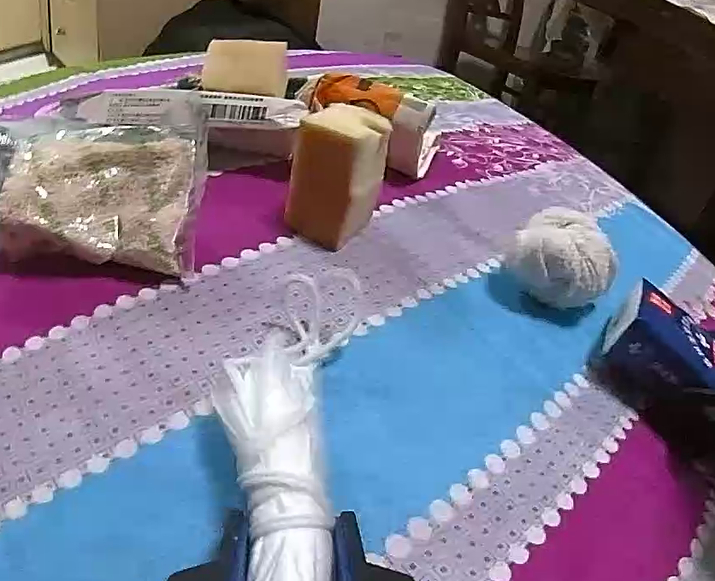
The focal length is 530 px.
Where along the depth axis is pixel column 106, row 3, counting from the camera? Looks like 127.1 cm.
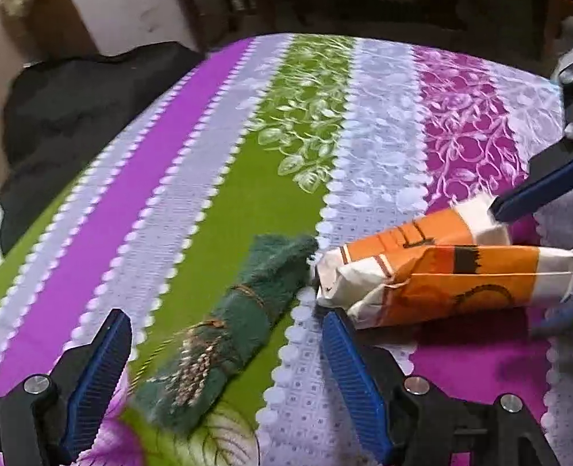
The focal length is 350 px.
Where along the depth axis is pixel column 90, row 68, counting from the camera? Looks like 90.9 cm.
